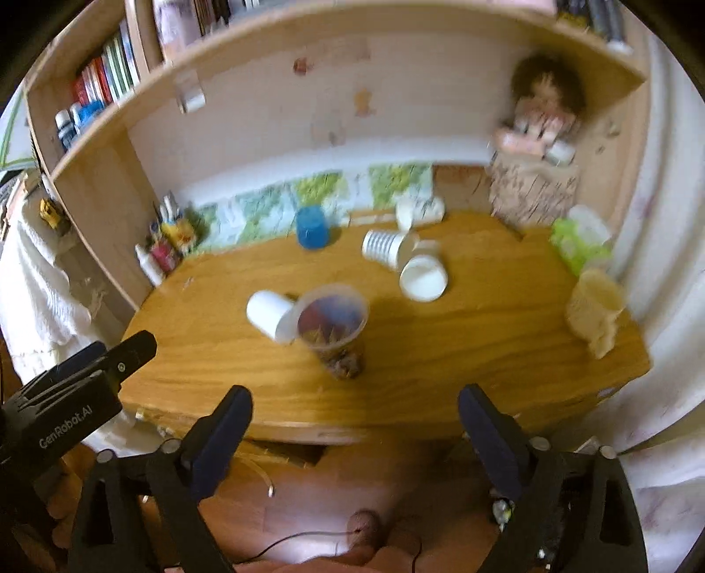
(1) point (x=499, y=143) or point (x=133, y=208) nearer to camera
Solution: point (x=499, y=143)
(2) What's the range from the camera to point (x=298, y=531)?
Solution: approx. 78.1 cm
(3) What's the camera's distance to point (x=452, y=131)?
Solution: approx. 50.5 cm
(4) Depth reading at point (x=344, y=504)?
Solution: approx. 83.7 cm
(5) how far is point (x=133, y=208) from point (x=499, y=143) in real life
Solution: approx. 93.9 cm
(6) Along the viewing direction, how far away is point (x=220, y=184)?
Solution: approx. 61.5 cm
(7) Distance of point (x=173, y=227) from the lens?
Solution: approx. 60.5 cm
